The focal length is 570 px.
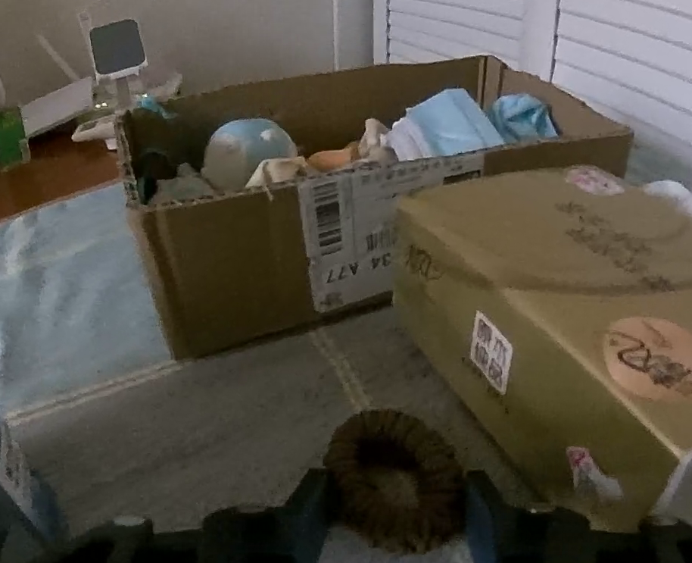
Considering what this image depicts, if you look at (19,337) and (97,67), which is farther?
(97,67)

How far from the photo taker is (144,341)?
23.0cm

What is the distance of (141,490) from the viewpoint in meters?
0.168

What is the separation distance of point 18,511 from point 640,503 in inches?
6.23

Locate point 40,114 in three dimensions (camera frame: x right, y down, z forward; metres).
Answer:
(-0.426, -0.241, 0.680)

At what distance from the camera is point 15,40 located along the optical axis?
0.697 m

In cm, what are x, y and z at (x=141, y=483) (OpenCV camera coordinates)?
(-6.9, 6.4, 17.0)

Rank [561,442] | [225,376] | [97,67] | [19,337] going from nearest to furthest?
[561,442], [225,376], [19,337], [97,67]

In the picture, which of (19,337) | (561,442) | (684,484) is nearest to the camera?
(684,484)

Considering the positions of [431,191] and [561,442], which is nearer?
[561,442]

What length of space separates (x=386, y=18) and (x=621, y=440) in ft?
2.884

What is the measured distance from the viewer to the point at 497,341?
154 millimetres

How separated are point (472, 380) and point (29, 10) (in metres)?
0.858

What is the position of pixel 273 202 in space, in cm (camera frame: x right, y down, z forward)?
(-2.5, -2.7, 19.0)

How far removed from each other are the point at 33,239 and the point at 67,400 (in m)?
0.161

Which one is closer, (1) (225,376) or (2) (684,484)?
(2) (684,484)

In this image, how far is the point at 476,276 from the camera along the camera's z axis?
0.158 metres

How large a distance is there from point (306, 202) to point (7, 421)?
148 mm

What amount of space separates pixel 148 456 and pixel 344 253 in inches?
4.03

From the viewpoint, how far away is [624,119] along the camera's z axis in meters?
0.428

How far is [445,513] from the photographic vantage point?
130 mm

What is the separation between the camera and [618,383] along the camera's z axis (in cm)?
11.3

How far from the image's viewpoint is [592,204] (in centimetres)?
18.2
